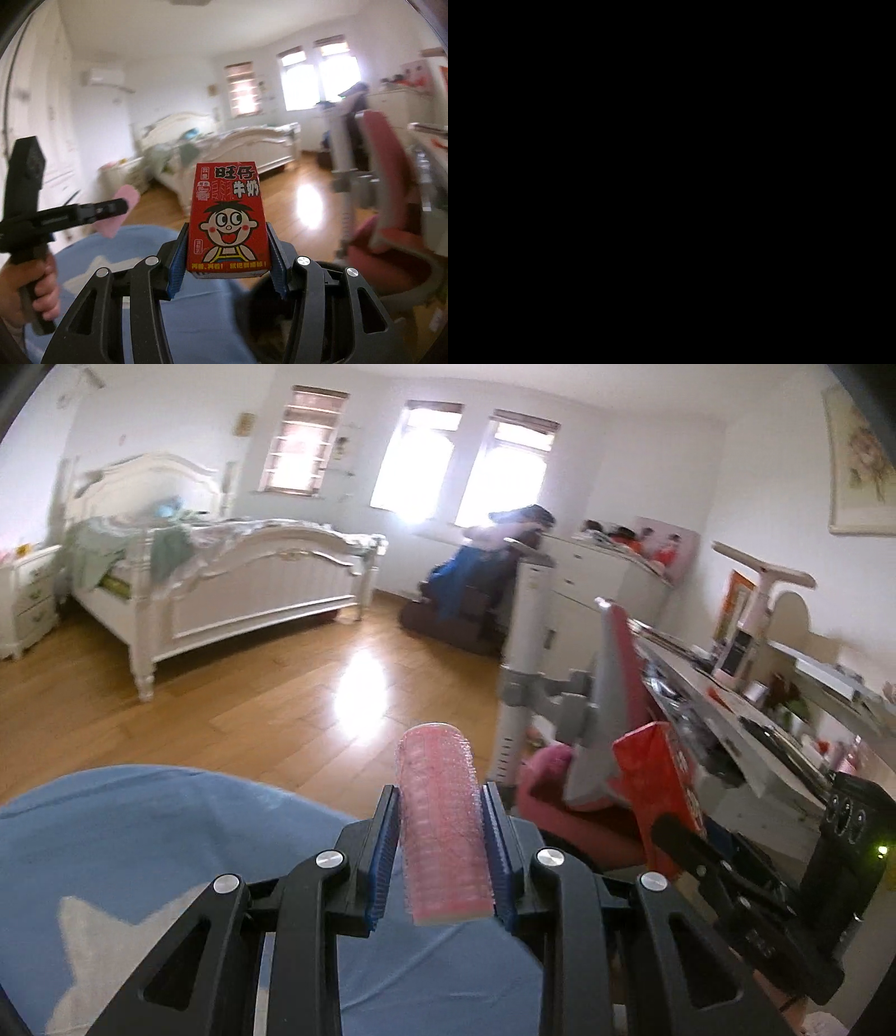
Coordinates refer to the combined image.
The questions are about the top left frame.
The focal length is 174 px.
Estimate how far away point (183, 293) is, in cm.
23.5
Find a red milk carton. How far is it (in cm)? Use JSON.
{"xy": [227, 221], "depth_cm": 10.4}
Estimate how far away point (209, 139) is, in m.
1.642
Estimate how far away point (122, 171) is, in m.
2.283
